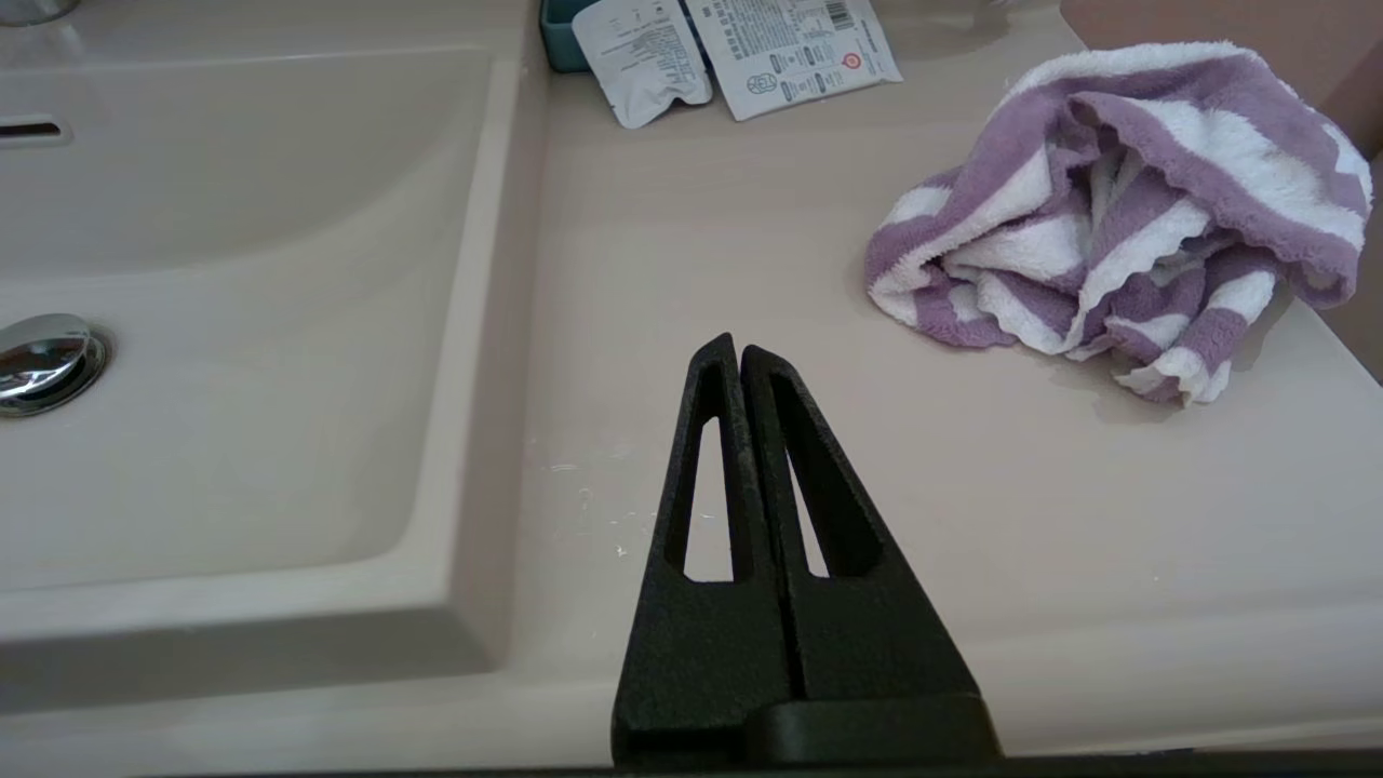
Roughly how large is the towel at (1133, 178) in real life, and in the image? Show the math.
Actual span ≈ 13.4 cm
Edges: (1086, 358), (1170, 43)
Span in the image = √((1170 - 1086)² + (358 - 43)²) = 326 px
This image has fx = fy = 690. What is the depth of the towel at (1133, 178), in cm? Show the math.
Depth = focal length × actual span / span in the image = 690 × 13.4 / 326 = 28.4 cm
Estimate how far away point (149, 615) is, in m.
0.186
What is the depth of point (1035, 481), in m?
0.265
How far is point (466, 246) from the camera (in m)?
0.274
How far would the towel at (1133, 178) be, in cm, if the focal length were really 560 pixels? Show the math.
Depth = focal length × actual span / span in the image = 560 × 13.4 / 326 = 23.0 cm
